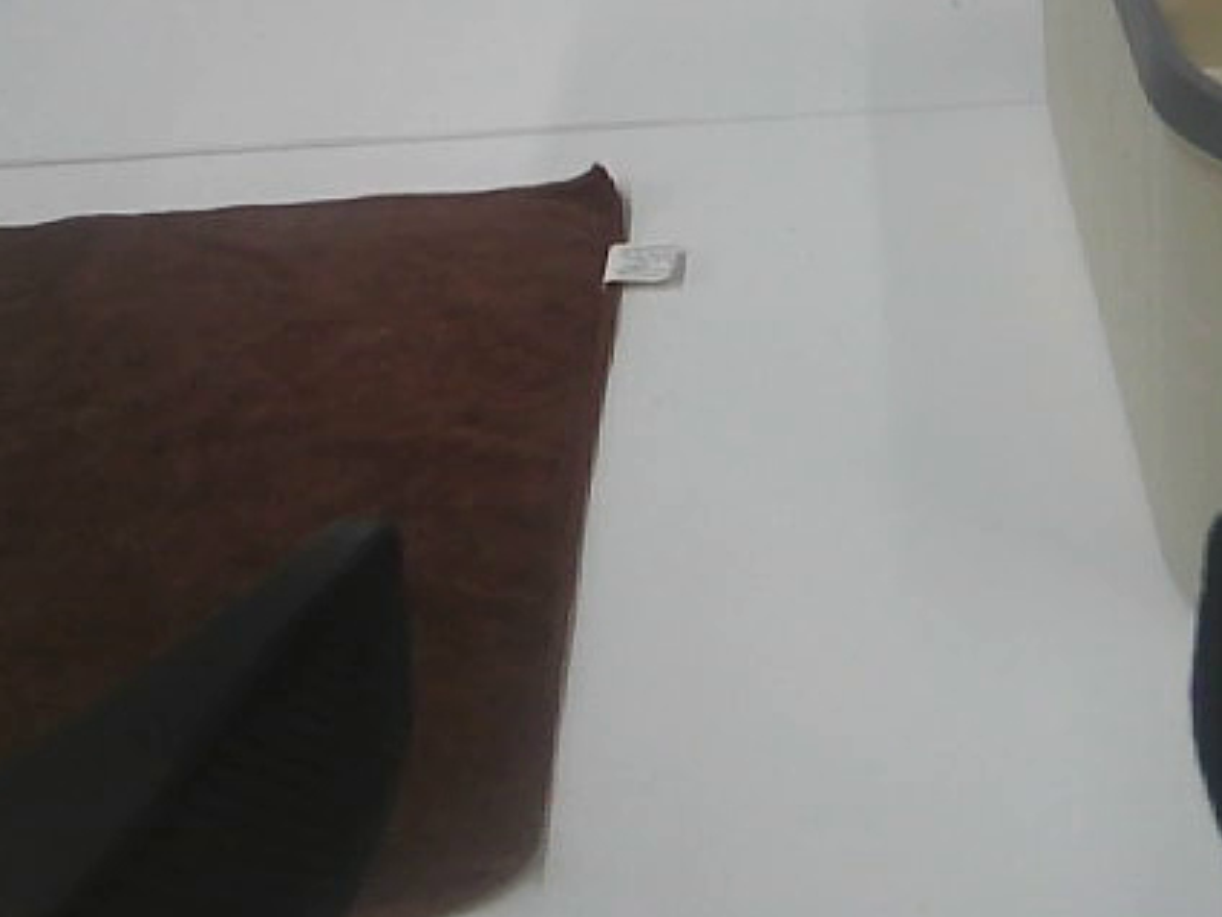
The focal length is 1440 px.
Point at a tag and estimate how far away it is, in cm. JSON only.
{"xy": [641, 269], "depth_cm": 58.3}
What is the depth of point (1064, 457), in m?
0.502
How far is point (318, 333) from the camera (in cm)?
57.0
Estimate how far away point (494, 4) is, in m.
0.745
